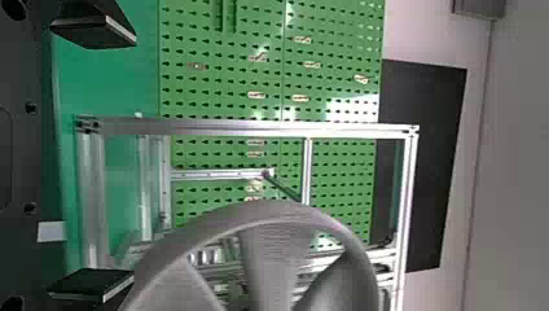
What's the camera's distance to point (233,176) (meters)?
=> Close to 1.16 meters.
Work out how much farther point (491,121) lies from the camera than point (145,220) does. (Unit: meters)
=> Point (491,121) is 1.00 meters farther back.
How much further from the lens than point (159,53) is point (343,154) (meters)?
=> It's 0.28 meters deeper.
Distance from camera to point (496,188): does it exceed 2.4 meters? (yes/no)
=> no
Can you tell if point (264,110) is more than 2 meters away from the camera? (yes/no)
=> no
